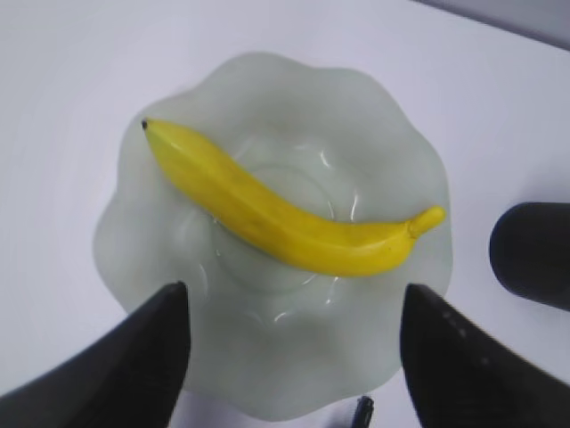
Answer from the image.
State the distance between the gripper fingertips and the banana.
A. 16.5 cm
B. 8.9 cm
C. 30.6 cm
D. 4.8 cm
A
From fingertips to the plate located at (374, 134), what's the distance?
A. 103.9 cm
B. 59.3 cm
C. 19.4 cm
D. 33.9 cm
C
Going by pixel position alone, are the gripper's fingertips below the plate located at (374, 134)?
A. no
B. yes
B
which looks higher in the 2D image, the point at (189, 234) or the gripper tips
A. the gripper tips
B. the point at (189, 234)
B
